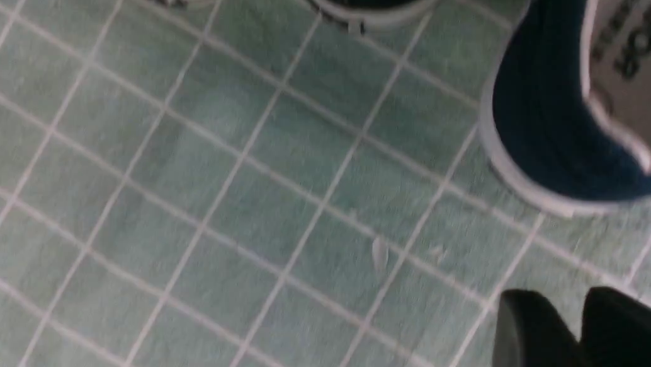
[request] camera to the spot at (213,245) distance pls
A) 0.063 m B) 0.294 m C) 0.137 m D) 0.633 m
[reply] B
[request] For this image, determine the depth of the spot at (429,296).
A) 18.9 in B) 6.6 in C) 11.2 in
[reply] C
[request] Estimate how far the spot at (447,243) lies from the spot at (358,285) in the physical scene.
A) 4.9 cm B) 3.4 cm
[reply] A
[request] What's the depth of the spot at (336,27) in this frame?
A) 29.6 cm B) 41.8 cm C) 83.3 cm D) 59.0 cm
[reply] A
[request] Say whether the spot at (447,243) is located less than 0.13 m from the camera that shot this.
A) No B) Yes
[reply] A
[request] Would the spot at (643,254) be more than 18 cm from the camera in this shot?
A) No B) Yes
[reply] B
